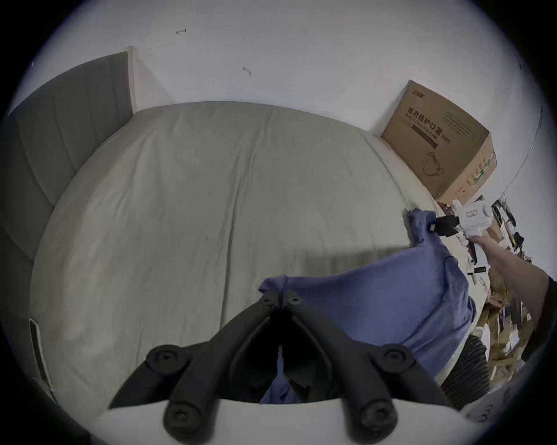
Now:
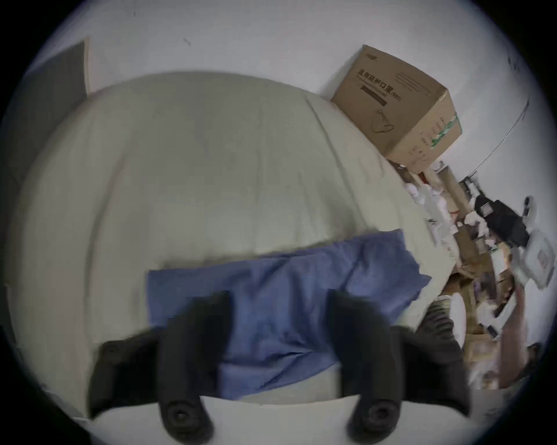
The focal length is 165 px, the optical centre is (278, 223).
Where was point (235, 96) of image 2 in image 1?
[315, 143]
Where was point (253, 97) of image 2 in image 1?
[330, 144]
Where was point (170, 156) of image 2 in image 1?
[293, 224]
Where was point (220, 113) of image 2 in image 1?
[315, 167]
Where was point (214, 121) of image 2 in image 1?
[315, 178]
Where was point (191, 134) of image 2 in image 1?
[302, 195]
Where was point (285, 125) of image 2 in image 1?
[370, 181]
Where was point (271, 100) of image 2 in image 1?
[345, 146]
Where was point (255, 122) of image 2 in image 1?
[348, 180]
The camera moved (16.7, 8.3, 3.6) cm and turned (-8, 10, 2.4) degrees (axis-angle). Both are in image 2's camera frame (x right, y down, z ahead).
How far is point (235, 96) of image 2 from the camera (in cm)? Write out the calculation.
Match in image 1: (315, 143)
Lens distortion: too large to triangulate
Depth ~ 42.5 cm
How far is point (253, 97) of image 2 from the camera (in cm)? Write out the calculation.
Match in image 1: (330, 144)
Lens distortion: too large to triangulate
Depth ~ 45.9 cm
